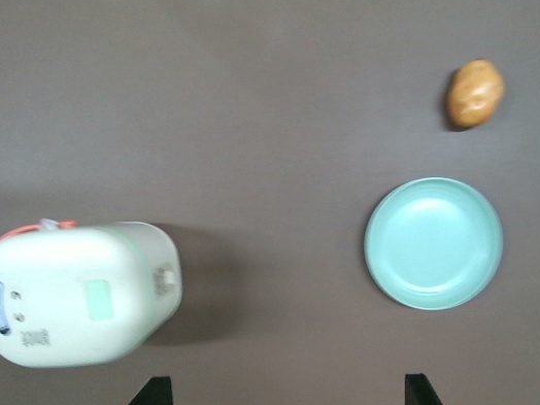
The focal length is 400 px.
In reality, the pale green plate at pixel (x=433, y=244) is 20.4 cm wide.
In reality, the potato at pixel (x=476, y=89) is 6.8 cm wide.
